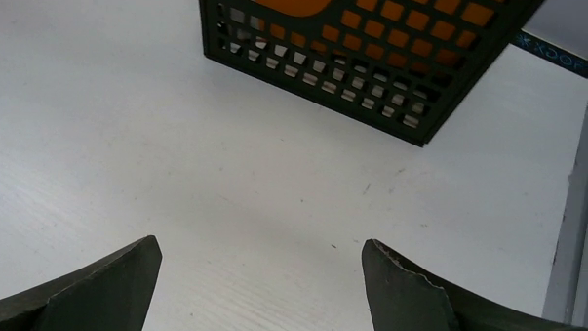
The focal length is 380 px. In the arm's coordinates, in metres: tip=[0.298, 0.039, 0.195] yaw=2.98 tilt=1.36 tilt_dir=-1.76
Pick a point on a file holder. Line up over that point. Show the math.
File holder: pixel (354, 54)
Going straight down, the gripper lands at: (244, 325)
Error right in the picture: about 0.085 m
Error up in the picture: about 0.219 m
Picture right, in the arm's axes = (cos(yaw), sin(yaw)) = (cos(2.98), sin(2.98)) = (-0.987, 0.161)
Picture up, in the arm's axes = (-sin(yaw), cos(yaw)) = (-0.161, -0.987)
Move = error right * picture right + error up * picture up = 0.085 * (-0.987, 0.161) + 0.219 * (-0.161, -0.987) = (-0.119, -0.202) m
New position = tip + move = (0.298, 0.039) + (-0.119, -0.202) = (0.179, -0.163) m
Length of the move = sqrt((-0.119)^2 + (-0.202)^2) = 0.234 m
Lined up to begin with (within 0.02 m)? 0.234 >= 0.02, so no
